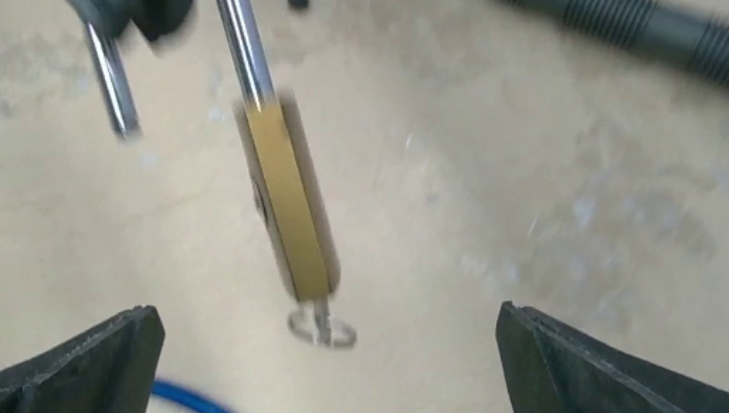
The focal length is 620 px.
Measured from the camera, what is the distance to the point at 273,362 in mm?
420

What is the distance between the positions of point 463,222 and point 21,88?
1.347 feet

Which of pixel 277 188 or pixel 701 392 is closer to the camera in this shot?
pixel 701 392

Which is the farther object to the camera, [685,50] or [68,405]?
[685,50]

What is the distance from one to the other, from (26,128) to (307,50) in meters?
0.255

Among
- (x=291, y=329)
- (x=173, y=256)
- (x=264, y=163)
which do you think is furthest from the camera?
(x=173, y=256)

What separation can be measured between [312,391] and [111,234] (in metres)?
0.199

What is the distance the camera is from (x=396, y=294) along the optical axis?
43.5 centimetres

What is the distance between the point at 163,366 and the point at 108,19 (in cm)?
32.7

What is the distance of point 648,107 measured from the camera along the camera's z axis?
488 mm

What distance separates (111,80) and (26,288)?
0.358 meters

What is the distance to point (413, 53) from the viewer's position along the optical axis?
0.526m

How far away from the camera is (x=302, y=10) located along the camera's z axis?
557 mm

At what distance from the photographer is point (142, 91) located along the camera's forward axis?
52.9 cm

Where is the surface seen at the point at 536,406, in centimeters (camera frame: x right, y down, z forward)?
(3.4, 4.0, 12.5)

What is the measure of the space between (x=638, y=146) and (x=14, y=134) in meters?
0.515

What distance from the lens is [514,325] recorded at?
0.458 ft

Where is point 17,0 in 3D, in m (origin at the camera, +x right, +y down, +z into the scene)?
(-0.348, -0.206, 0.591)

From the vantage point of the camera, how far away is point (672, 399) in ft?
0.299

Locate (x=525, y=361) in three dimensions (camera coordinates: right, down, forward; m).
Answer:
(0.034, 0.032, 0.132)

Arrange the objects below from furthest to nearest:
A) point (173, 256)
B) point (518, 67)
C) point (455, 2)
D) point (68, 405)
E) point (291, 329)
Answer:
point (455, 2) → point (518, 67) → point (173, 256) → point (291, 329) → point (68, 405)

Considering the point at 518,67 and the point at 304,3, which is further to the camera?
the point at 304,3

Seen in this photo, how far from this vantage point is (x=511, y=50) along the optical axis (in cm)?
52.1
